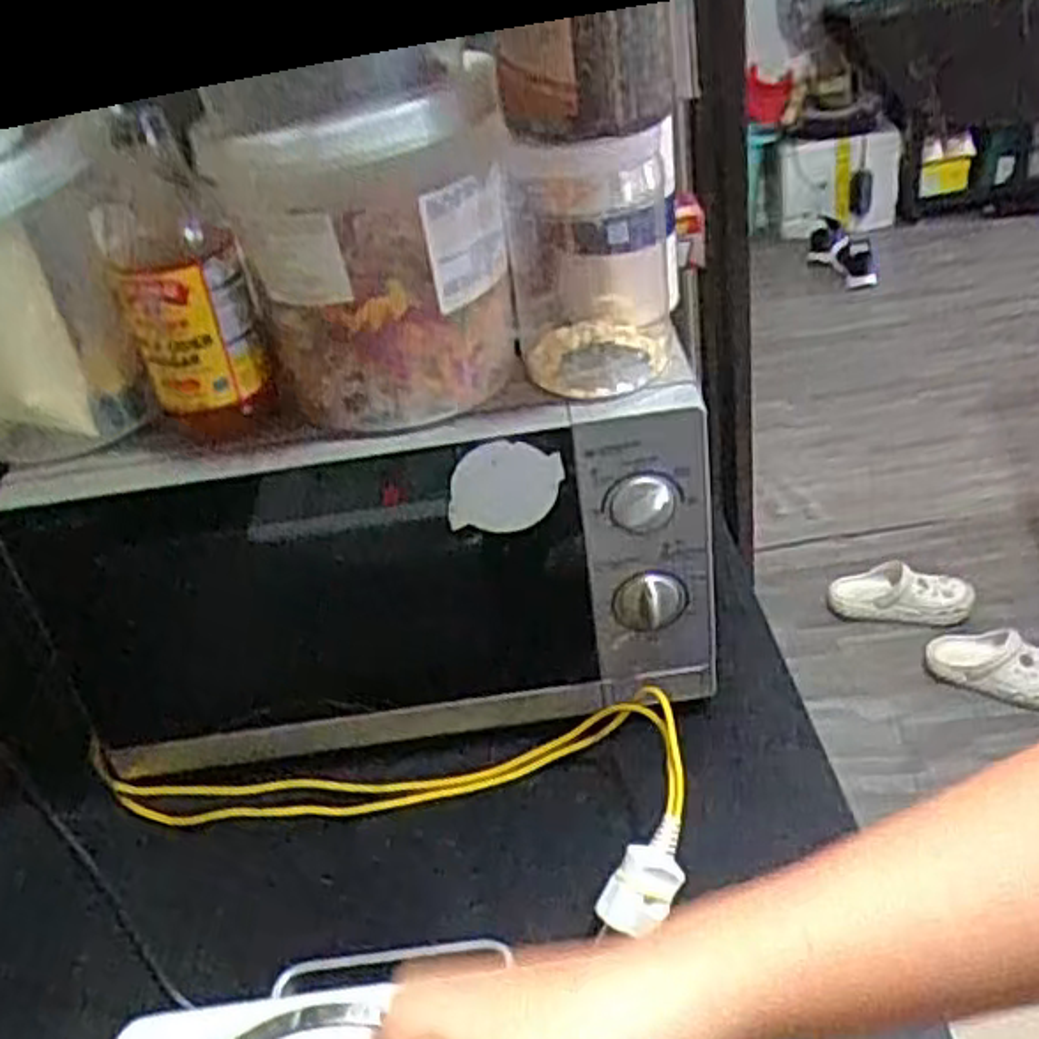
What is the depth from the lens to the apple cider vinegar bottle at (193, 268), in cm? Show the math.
Edge pixels: (117, 106), (233, 431)
Physical size across the line of sight ≈ 20.3 cm
Size in the image = √((233 − 117)² + (431 − 106)²) = 345 px
Focal length ≈ 1060 px
Depth = focal length × physical size / size in the image = 1060 × 20.3 / 345 = 62.4 cm
